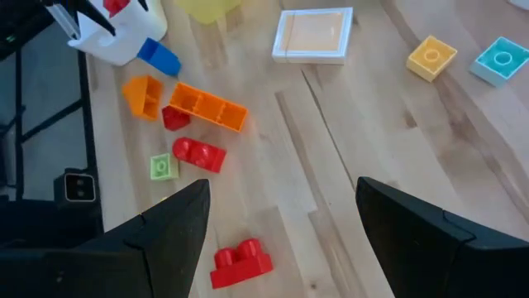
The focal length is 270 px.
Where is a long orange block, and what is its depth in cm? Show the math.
Pixel: (209, 107)
Opposite edges: (172, 93), (244, 120)
Size in the image = √((244 − 172)² + (120 − 93)²) = 77 px
True size ≈ 9.6 cm
Distance from the camera = focal length × true size / size in the image = 270 × 9.6 / 77 = 33.7 cm
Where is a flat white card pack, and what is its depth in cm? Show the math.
Pixel: (312, 35)
Opposite edges: (276, 33), (348, 36)
Size in the image = √((348 − 276)² + (36 − 33)²) = 72 px
True size ≈ 9.1 cm
Distance from the camera = focal length × true size / size in the image = 270 × 9.1 / 72 = 34.1 cm
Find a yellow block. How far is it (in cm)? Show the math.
Pixel: (431, 57)
Opposite edges: (417, 47), (443, 68)
Size in the image = √((443 − 417)² + (68 − 47)²) = 33 px
True size ≈ 3.3 cm
Distance from the camera = focal length × true size / size in the image = 270 × 3.3 / 33 = 27.0 cm
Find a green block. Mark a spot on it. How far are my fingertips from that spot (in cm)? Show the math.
Where the fingertips would meet: at (289, 193), depth ≈ 10.9 cm
Green block: at (164, 168), depth ≈ 36.3 cm
Forward = object depth − fingertip depth = 36.3 − 10.9 = 25.4 cm
Right of the fingertips ≈ -14.4 cm
Down from the fingertips ≈ 1.0 cm
Straight-line distance = √(forward² + right² + down²) = √(25.4² + (-14.4)² + 1.0²) = 29.2 cm
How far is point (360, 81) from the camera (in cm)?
31.5
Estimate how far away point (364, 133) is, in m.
0.30
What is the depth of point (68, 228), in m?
0.43
